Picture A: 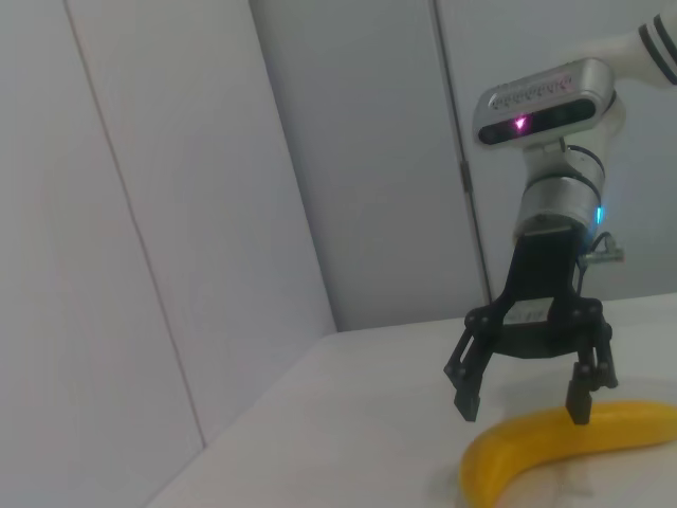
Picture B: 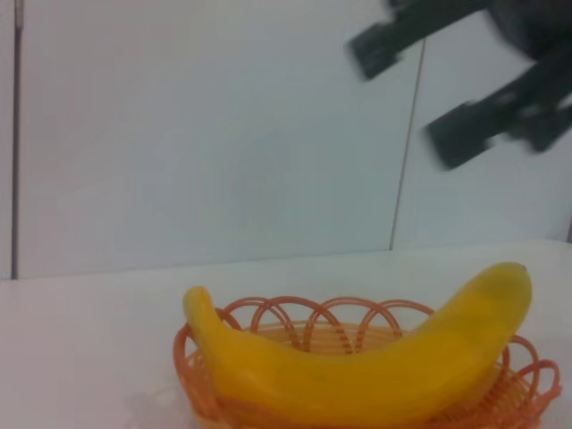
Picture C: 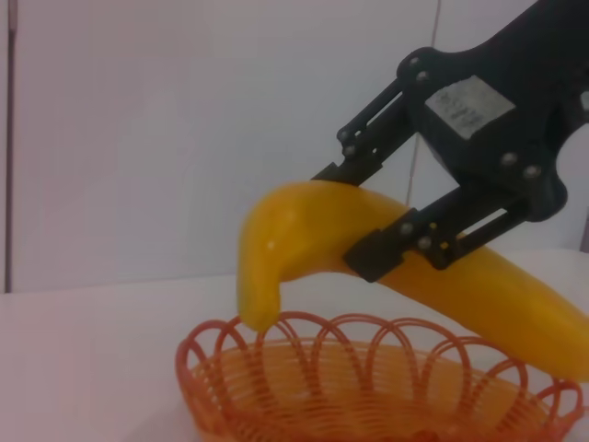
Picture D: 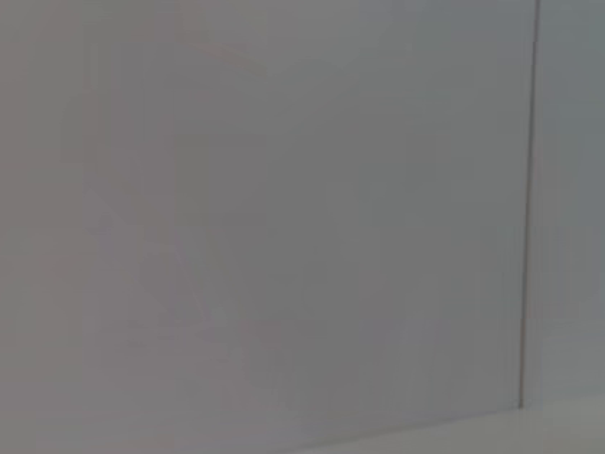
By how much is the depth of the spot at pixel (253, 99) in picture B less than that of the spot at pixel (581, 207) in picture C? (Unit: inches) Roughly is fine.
14

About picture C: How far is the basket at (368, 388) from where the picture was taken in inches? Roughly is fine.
12

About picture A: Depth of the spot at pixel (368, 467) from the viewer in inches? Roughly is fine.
23

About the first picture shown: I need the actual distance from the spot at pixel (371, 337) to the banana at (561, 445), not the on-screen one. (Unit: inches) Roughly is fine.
18

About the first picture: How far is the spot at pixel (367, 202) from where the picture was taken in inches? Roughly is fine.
39

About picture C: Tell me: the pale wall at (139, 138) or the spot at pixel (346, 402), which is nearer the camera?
spot at pixel (346, 402)

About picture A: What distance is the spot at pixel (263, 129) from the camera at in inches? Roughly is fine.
37

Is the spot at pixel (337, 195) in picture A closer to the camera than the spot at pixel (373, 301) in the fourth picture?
no

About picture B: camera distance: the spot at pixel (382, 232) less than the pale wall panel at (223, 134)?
no

